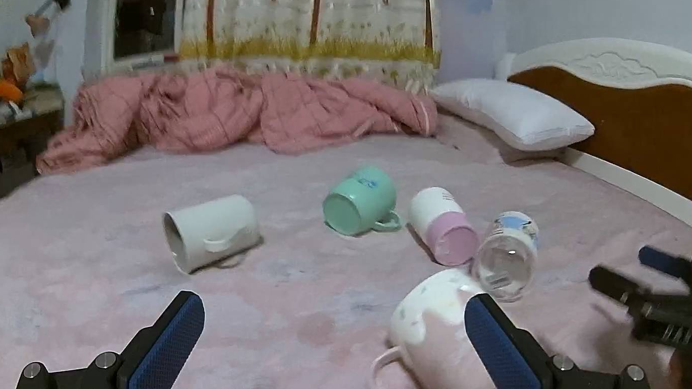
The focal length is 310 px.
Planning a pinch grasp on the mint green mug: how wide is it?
11.4 cm
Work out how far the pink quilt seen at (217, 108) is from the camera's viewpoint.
96.6 cm
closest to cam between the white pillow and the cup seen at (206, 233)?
The cup
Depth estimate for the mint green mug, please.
43.9 cm
